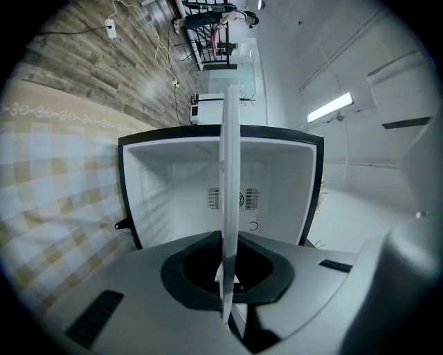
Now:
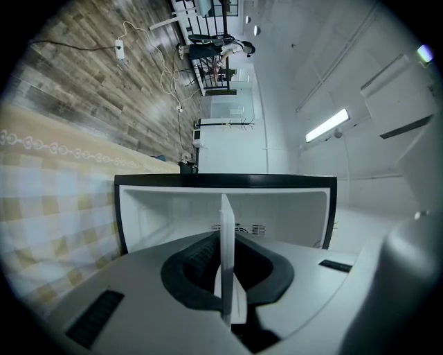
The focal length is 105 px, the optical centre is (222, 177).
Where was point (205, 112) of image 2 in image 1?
[202, 87]
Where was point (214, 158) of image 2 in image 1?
hidden
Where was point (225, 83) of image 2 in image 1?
[224, 57]
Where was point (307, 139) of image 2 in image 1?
[309, 119]
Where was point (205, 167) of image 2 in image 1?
hidden
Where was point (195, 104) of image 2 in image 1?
[192, 79]
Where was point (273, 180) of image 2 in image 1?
[265, 131]
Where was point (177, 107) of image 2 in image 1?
[173, 83]
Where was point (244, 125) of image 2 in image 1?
[244, 101]
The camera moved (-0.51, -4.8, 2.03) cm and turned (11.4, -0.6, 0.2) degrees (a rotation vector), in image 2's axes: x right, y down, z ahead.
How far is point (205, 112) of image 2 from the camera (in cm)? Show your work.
Match in image 1: (202, 87)
Lens distortion: too large to triangulate
Estimated depth ≈ 310.8 cm
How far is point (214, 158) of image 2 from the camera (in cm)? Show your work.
Match in image 1: hidden, so can't triangulate
Estimated depth ≈ 289.5 cm
